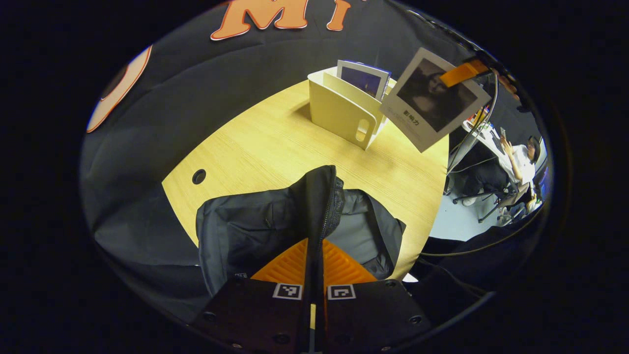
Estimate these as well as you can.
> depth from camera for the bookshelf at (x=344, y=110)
I'd estimate 0.375 meters.
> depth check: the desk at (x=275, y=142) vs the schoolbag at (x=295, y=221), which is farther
The desk, it's more distant.
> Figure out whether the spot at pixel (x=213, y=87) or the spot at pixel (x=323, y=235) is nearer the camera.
the spot at pixel (x=323, y=235)
